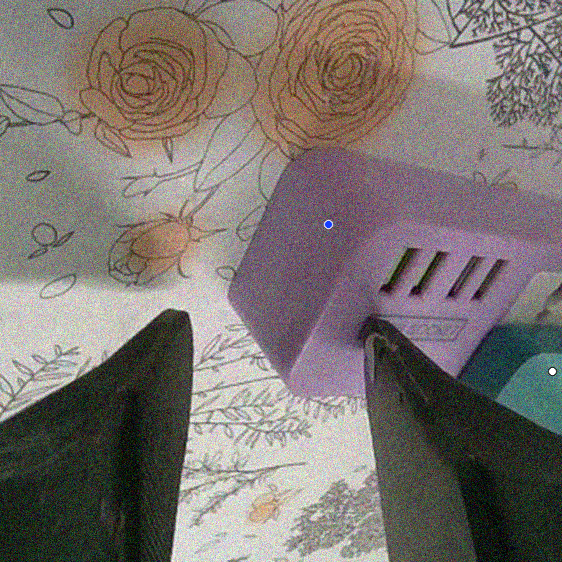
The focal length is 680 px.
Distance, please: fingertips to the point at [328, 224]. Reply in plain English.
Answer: The fingertips are 1.1 in from the point at [328, 224].
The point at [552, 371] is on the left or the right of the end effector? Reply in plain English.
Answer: Right, judging by the image.
